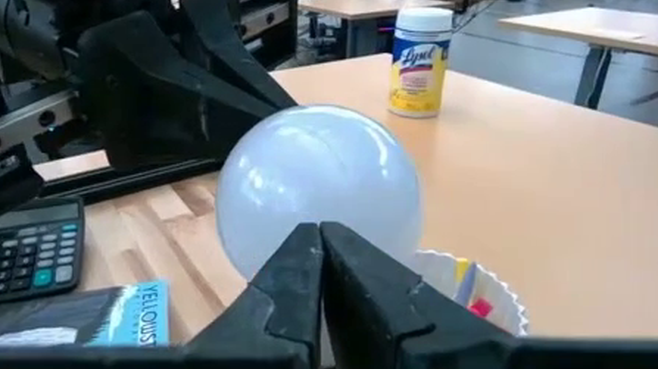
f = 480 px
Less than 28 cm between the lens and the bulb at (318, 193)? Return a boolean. True
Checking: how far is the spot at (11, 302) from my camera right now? Around 45.8 cm
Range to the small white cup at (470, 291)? Around 35.1 cm
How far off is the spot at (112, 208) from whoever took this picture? Around 63.6 cm
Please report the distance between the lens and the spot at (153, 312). Around 46.0 cm
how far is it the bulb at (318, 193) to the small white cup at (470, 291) Around 25.5 cm
